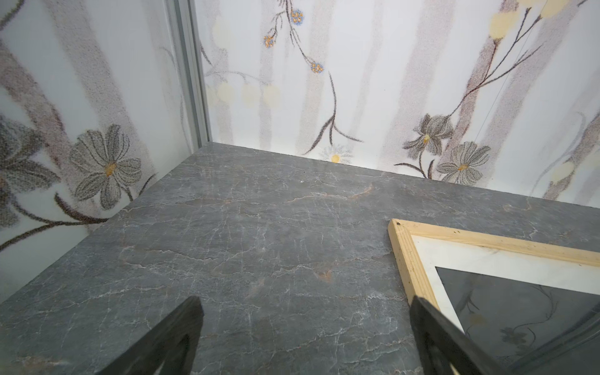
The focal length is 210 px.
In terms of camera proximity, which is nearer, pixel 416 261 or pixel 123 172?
pixel 416 261

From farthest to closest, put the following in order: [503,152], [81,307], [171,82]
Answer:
[503,152]
[171,82]
[81,307]

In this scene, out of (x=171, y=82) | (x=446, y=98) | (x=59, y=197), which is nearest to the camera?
(x=59, y=197)

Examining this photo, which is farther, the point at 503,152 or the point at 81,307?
the point at 503,152

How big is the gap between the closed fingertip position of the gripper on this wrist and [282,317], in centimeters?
12.6

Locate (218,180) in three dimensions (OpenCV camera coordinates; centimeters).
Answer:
(-15.3, -0.8, 36.2)

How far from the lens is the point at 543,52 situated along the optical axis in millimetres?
367

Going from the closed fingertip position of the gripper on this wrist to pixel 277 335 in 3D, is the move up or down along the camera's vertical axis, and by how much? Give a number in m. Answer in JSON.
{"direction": "down", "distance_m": 0.074}

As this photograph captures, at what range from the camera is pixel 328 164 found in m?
0.458

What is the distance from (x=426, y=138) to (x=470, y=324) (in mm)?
346

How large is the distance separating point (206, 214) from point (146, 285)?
104 millimetres

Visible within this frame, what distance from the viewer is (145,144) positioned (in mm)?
354

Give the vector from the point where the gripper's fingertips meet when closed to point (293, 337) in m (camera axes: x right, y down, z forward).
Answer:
(-0.011, 0.076, 0.093)

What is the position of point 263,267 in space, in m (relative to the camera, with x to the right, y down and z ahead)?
(-0.049, 0.088, 0.238)

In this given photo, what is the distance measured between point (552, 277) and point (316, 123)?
43.1 cm

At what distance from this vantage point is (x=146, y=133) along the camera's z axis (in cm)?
35.5

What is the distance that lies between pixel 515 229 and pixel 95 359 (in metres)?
0.551

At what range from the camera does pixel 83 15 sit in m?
0.245

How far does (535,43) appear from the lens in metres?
0.362

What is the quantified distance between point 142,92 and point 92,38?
83 mm

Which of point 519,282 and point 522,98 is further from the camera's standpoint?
point 522,98

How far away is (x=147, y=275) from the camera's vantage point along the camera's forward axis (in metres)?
0.215

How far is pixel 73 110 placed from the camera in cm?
24.9

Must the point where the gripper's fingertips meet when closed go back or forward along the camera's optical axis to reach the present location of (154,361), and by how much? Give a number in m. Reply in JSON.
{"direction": "back", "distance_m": 0.027}

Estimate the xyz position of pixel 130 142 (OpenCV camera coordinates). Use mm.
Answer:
(-277, -63, 326)

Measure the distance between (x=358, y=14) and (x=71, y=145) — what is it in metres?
0.457

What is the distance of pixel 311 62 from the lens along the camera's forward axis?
0.408 m
